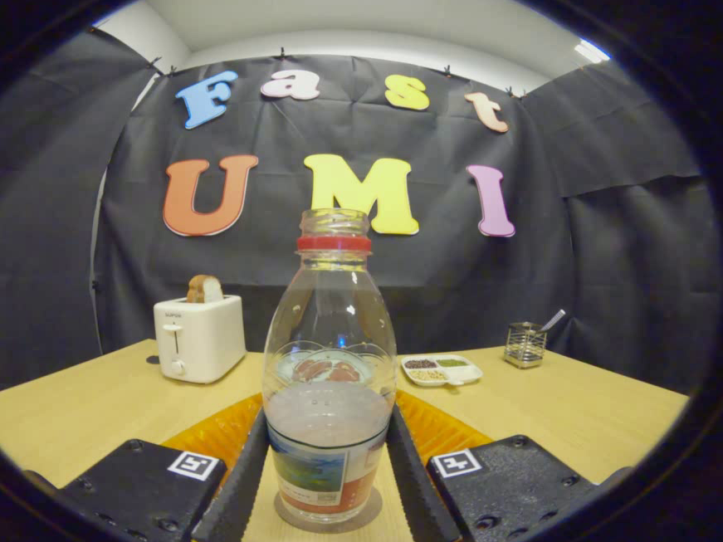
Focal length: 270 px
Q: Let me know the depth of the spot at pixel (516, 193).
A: The spot at pixel (516, 193) sits about 889 millimetres away.
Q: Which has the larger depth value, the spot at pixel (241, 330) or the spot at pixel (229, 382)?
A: The spot at pixel (241, 330) is deeper.
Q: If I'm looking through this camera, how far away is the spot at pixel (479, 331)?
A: 798 millimetres.
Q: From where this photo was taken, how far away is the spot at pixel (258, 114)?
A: 763 millimetres.
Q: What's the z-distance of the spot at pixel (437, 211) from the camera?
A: Around 818 millimetres.
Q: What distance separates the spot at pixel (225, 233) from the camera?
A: Approximately 692 millimetres.
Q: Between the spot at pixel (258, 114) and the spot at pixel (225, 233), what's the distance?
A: Roughly 531 millimetres in a straight line.
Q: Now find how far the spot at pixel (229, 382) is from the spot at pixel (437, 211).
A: Somewhere around 768 millimetres.
